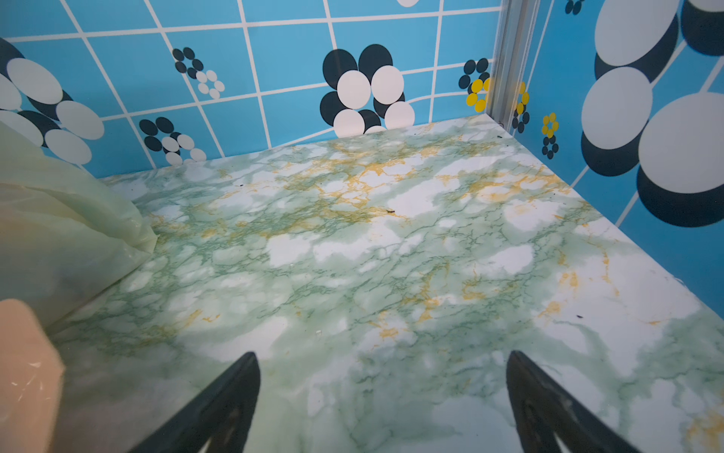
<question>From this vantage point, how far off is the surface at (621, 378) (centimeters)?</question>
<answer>Estimated at 14.8 cm.</answer>
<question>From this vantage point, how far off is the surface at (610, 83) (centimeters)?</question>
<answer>Estimated at 27.3 cm.</answer>
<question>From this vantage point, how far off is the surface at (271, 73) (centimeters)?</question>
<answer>Estimated at 38.6 cm.</answer>
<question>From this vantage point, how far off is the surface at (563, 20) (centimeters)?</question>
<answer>Estimated at 31.6 cm.</answer>
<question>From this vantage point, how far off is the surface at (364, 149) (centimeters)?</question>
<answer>Estimated at 37.6 cm.</answer>
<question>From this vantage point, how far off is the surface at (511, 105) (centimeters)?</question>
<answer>Estimated at 43.2 cm.</answer>
